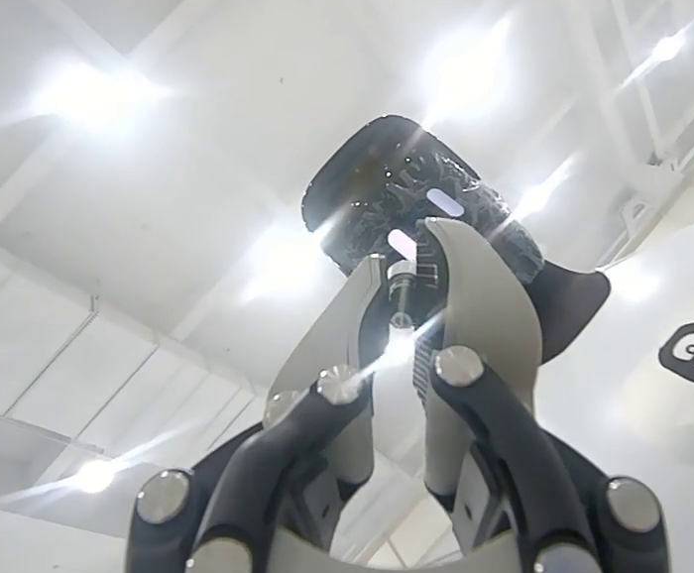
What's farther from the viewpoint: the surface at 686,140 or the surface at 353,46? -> Probably the surface at 686,140.
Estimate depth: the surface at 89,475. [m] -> I'd say 4.62 m.
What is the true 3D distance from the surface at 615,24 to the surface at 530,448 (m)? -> Around 5.00 m, point to point.
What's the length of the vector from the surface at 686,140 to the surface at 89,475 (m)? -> 7.01 m or so.
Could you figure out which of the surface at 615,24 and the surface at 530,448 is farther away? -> The surface at 615,24 is farther.
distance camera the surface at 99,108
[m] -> 3.37 m or so.
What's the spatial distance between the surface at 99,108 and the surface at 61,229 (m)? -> Approximately 1.01 m.
